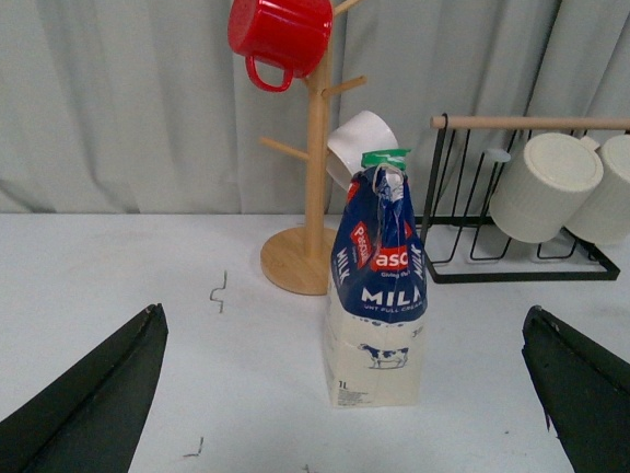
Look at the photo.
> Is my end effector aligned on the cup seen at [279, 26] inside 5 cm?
Yes
